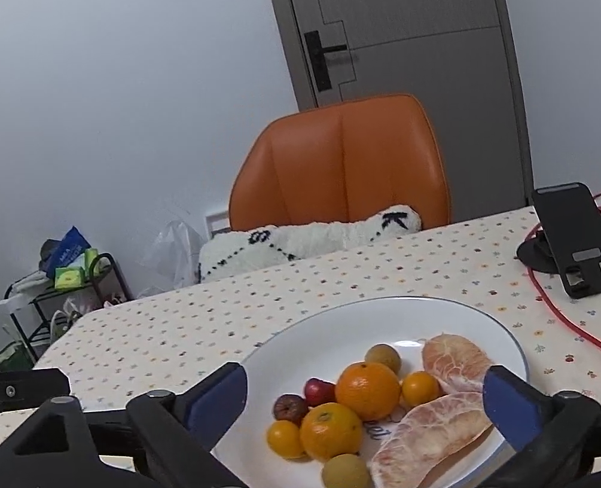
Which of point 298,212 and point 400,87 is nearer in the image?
point 298,212

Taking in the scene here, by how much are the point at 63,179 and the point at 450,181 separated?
1743mm

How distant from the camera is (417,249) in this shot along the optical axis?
527 millimetres

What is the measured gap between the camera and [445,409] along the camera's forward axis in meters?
0.245

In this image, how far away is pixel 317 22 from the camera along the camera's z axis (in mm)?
1572

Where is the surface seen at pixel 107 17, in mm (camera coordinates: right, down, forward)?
(-850, -960, 1607)

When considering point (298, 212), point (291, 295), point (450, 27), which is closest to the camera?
point (291, 295)

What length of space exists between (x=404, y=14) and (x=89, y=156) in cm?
145.3

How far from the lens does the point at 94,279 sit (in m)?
1.800

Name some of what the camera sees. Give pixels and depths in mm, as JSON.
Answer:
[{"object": "plate", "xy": [470, 317], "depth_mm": 305}, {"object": "phone stand", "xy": [577, 240], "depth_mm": 357}]

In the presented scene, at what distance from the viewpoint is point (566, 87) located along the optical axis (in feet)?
3.973

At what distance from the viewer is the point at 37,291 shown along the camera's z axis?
186.2cm

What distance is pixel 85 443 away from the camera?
6.8cm

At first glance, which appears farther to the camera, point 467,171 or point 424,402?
point 467,171

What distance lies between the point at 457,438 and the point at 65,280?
194.5 centimetres

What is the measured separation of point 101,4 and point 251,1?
26.46 inches

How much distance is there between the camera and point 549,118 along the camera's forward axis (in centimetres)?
139.1

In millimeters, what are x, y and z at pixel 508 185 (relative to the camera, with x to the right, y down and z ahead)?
(876, -261, 1752)
